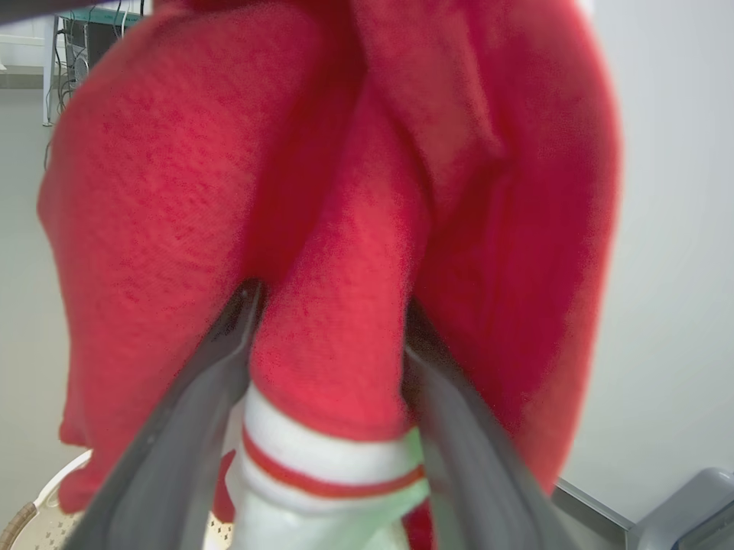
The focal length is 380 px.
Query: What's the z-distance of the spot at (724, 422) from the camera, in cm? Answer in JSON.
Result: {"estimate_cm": 49.0}
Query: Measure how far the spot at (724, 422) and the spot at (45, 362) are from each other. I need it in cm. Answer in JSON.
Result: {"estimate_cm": 102.2}
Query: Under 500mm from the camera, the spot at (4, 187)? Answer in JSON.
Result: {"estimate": false}
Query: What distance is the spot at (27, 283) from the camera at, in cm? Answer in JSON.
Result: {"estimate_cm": 73.2}
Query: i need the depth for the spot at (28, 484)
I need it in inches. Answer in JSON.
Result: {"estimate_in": 17.5}
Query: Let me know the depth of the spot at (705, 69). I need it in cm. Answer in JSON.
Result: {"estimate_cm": 39.3}
